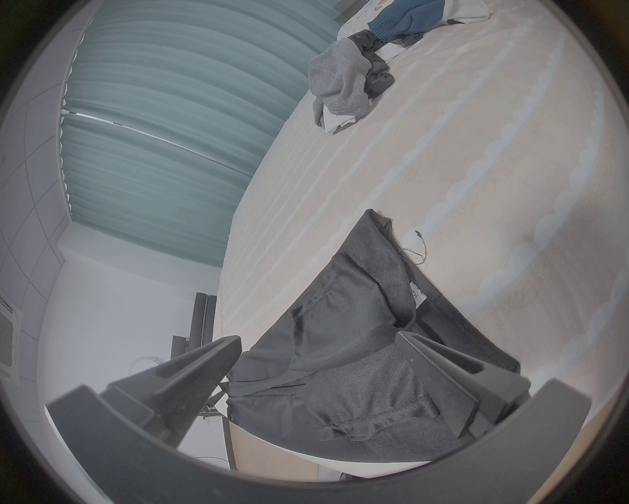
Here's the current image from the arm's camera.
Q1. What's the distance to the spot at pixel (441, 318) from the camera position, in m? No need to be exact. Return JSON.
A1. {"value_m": 0.10}

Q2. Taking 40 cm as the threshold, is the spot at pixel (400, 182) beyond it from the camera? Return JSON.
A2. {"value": false}

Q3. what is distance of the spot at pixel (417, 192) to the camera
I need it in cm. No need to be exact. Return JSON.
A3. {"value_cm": 15}

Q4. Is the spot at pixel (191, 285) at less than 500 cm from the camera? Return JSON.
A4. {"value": true}

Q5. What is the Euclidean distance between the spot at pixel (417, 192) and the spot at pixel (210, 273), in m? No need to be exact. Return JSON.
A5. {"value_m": 2.77}

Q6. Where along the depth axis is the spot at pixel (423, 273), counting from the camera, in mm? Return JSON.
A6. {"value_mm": 130}

